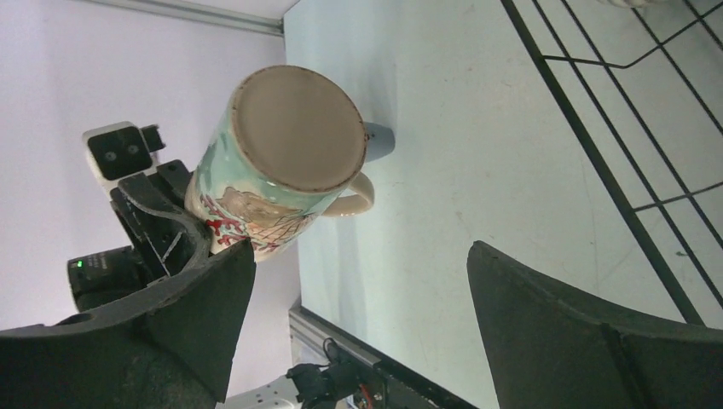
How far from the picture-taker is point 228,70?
860 mm

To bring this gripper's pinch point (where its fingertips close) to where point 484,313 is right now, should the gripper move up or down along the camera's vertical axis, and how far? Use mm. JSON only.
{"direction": "down", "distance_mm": 21}

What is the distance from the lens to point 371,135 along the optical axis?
55.3cm

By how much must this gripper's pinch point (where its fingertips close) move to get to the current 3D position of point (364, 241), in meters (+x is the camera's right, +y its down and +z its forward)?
(0.001, 0.051, 0.531)

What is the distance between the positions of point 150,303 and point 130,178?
0.876 ft

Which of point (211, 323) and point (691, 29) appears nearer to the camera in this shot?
point (211, 323)

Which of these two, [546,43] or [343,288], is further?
[343,288]

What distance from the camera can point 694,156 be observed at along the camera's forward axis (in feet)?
0.97

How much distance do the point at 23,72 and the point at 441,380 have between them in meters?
0.88

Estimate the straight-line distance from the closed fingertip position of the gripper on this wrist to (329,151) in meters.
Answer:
0.06

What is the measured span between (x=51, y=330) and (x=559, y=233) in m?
0.42

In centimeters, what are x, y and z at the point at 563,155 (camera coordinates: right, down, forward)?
(20.7, -5.1, 37.9)

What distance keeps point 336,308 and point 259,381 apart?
35.8cm

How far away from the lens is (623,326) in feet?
0.22

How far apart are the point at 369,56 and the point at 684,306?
54.4cm

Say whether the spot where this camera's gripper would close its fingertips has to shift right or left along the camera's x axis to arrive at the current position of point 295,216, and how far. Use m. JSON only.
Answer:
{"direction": "left", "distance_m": 0.035}

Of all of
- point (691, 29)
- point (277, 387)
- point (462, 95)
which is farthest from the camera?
point (277, 387)

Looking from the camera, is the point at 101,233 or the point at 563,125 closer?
the point at 563,125

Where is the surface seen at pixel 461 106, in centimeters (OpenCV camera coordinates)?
(12.6, -12.7, 47.7)

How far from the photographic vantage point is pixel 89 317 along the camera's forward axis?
0.246 ft

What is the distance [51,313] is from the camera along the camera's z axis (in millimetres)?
687

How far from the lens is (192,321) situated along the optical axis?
9.3 centimetres

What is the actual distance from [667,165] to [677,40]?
10.1cm

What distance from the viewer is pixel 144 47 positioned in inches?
29.72

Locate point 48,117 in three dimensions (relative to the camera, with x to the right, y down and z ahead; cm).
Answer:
(-58.4, -16.2, 67.0)

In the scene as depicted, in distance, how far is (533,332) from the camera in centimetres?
9.2

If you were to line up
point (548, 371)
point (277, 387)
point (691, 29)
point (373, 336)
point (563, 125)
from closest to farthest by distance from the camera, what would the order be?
point (548, 371) → point (691, 29) → point (563, 125) → point (277, 387) → point (373, 336)
